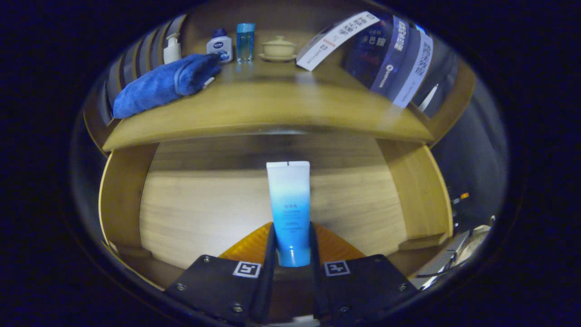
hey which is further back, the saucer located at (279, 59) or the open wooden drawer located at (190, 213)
The saucer sits farther back.
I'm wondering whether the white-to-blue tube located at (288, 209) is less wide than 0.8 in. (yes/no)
No.
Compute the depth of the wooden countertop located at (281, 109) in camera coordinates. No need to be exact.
Depth: 5 in.
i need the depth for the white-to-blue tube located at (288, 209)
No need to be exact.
Its depth is about 5 in.
